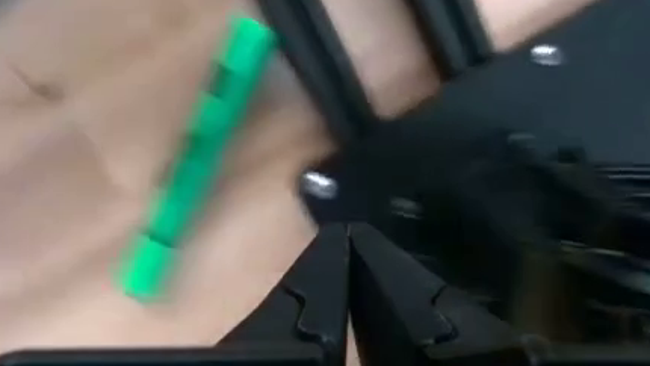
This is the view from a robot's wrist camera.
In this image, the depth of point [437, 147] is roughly 201mm.
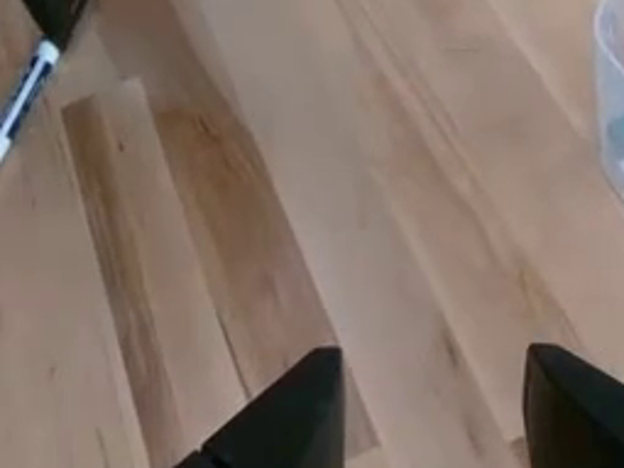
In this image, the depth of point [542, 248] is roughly 328mm.
